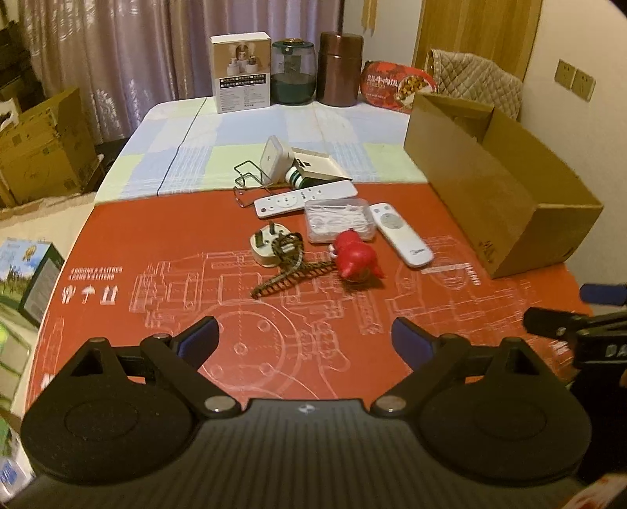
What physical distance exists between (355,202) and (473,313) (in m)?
0.21

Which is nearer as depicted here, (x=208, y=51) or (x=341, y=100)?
(x=341, y=100)

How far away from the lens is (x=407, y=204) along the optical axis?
17.12 inches

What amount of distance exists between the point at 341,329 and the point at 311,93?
24.06 inches

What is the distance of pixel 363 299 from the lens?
0.32m

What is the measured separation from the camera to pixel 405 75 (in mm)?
630

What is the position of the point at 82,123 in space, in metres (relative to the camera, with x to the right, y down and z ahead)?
(-0.954, -0.537, 0.885)

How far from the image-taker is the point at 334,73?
24.42 inches

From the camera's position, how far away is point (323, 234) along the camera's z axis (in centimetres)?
35.7

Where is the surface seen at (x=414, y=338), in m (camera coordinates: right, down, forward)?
(0.043, 0.036, 0.110)

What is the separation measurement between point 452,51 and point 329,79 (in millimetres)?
432

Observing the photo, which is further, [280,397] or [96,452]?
[280,397]

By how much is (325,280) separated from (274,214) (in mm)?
120

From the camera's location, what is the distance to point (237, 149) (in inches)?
20.31

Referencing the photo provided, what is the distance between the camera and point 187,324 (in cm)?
28.4

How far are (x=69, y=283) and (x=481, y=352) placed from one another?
43.8 cm

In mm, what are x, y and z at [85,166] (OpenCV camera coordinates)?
(-943, -357, 948)

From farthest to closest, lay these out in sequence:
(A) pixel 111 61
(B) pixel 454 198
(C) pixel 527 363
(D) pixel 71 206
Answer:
(A) pixel 111 61
(D) pixel 71 206
(B) pixel 454 198
(C) pixel 527 363

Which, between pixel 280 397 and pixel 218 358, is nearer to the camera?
pixel 280 397

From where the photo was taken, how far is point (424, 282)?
0.34 metres

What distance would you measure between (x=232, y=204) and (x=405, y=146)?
359 millimetres

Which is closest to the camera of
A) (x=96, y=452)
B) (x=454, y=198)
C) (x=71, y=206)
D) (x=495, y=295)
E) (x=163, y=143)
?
(x=96, y=452)

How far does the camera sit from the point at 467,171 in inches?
14.11
